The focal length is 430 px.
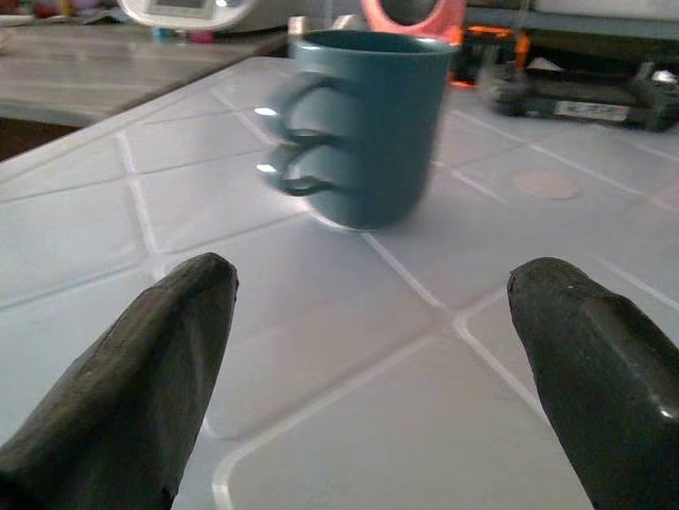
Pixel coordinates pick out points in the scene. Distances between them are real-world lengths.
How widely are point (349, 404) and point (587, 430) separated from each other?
84mm

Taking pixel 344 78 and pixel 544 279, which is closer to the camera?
pixel 544 279

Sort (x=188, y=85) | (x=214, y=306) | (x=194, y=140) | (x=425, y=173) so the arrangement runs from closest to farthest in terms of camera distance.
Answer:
(x=214, y=306) < (x=425, y=173) < (x=194, y=140) < (x=188, y=85)

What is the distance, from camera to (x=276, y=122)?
0.184m

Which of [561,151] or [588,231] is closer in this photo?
[588,231]

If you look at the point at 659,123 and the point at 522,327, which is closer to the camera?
the point at 522,327

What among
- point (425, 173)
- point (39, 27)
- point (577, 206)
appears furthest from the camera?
point (39, 27)

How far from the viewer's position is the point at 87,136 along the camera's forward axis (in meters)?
0.336

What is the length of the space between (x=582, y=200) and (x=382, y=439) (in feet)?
0.768

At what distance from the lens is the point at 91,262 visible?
0.197m

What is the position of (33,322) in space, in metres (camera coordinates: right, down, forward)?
(-0.116, 0.028, 0.164)

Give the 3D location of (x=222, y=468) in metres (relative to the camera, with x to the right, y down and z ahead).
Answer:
(-0.033, 0.063, 0.122)

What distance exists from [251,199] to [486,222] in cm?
14.0

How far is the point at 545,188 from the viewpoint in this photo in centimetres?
30.0

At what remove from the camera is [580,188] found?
0.303 meters

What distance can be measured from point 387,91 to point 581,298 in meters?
0.141

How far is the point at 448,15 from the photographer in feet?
1.780

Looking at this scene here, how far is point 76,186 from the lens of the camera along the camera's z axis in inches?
10.30

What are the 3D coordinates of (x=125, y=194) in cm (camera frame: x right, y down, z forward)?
(-12.6, -3.2, 25.5)

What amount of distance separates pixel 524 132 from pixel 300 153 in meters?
0.282

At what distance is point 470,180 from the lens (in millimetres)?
303

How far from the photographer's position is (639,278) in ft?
0.707

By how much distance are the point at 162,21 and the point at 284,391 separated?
73.1 centimetres
